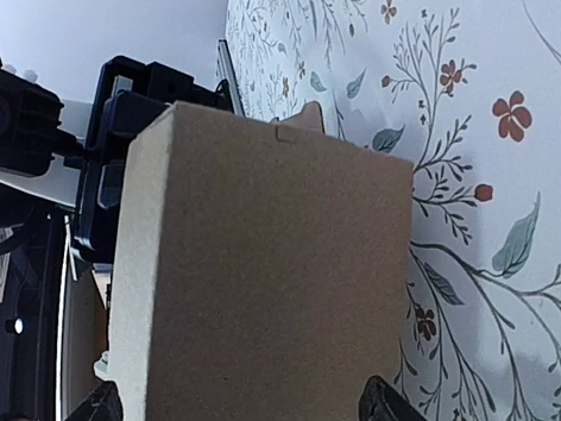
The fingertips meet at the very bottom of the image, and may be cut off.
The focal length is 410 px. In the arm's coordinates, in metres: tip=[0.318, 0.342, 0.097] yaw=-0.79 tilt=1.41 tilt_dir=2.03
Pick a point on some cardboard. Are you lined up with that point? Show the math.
Cardboard: pixel (259, 308)
Where the gripper would land if lowered vertically: (509, 339)
Offset right in the picture ≈ -0.021 m
Offset up in the picture ≈ 0.018 m
Picture right, in the arm's axes = (cos(yaw), sin(yaw)) = (cos(-0.79), sin(-0.79)) = (0.704, -0.710)
Picture up, in the arm's axes = (-sin(yaw), cos(yaw)) = (0.710, 0.704)
Move = offset right · picture right + offset up · picture up = -0.021 · (0.704, -0.710) + 0.018 · (0.710, 0.704) = (-0.002, 0.028) m
Target = tip + move = (0.318, 0.342) + (-0.002, 0.028) = (0.316, 0.370) m
Length of the move = √((-0.002)² + 0.028²) = 0.028 m
Lined up (within 0.02 m)? 0.028 ≥ 0.02, so no
